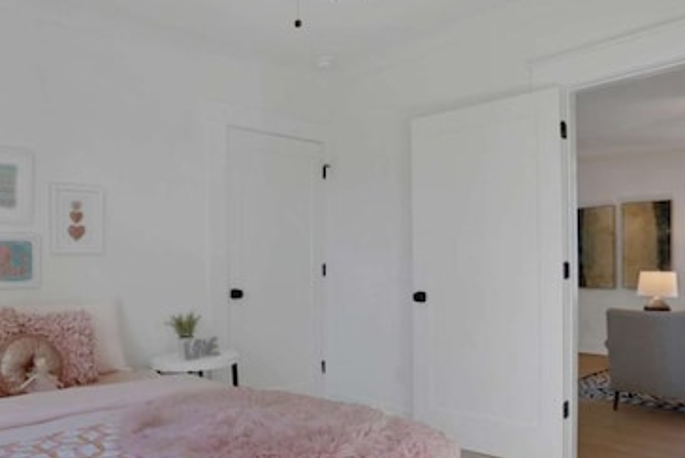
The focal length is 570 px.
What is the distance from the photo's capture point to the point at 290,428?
5.92 feet

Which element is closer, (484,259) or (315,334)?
(484,259)

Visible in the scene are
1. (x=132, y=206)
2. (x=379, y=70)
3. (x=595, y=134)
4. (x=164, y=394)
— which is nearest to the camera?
(x=164, y=394)

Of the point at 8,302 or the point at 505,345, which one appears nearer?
the point at 8,302

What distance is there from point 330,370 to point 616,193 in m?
5.02

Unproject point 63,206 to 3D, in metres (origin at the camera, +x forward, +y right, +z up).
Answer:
(3.04, -1.58, 0.13)

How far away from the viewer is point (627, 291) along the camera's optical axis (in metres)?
7.54

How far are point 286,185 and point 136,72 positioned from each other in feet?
4.42

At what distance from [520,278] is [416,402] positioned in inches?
42.4

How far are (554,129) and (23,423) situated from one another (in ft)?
9.86

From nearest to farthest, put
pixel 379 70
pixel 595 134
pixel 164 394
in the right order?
1. pixel 164 394
2. pixel 379 70
3. pixel 595 134

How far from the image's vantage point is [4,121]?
2.85 meters

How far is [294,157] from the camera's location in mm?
4340

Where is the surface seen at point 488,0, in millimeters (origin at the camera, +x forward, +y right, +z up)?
(3472, 781, 1257)

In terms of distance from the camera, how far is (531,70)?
358cm

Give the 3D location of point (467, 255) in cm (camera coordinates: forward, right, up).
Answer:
(370, 75, -17)

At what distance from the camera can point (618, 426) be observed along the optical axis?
13.9 ft

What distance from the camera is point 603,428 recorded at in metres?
4.19

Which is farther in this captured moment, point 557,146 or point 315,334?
point 315,334

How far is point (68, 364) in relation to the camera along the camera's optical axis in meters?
2.46

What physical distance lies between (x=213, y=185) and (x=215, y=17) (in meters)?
1.03

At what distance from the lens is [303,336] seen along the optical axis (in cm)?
429

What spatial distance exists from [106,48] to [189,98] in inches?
23.8
